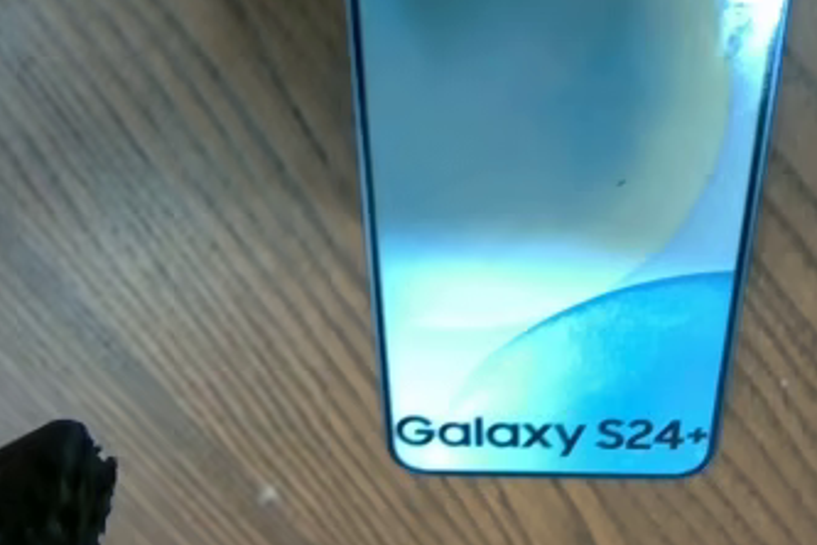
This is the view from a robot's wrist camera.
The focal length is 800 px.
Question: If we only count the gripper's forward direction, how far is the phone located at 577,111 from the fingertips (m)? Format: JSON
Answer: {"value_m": 0.065}

